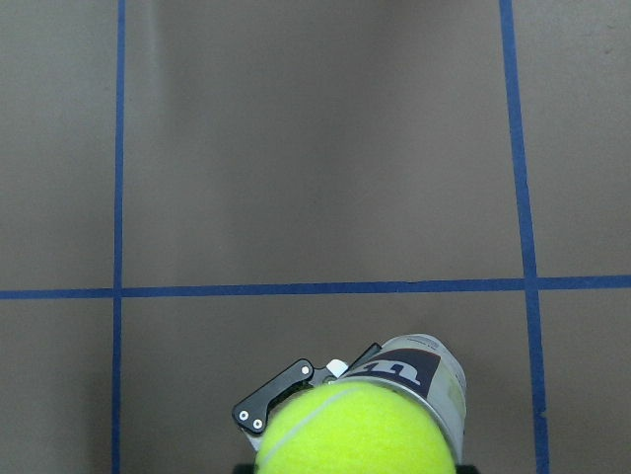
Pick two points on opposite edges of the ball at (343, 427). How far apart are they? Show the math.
Physical size ≈ 6.0 cm
Edge pixels: (268, 427), (438, 427)
Apparent size = 438 - 268 = 170 px
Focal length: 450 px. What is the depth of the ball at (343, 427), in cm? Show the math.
Distance from the camera = focal length * physical size / apparent size = 450 * 6.0 / 170 = 15.9 cm
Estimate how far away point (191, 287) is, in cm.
45.8
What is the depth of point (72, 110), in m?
0.517
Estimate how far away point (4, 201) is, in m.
0.534
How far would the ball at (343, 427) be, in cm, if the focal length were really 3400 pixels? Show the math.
Distance from the camera = focal length * physical size / apparent size = 3400 * 6.0 / 170 = 120.0 cm
